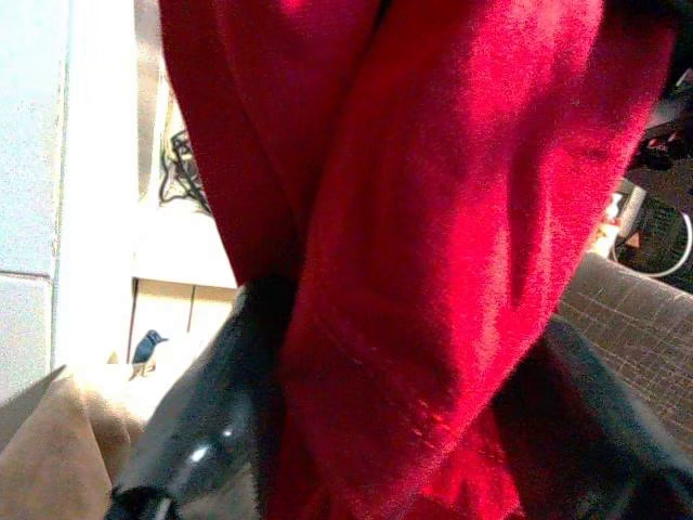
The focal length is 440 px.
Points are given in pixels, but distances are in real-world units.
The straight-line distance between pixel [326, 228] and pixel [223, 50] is 0.03 metres.
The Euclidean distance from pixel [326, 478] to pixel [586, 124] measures 0.07 metres.
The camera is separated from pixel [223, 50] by 0.07 metres.
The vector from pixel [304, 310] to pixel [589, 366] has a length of 0.04 metres.
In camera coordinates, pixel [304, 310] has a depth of 0.06 metres.
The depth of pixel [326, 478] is 0.07 metres.
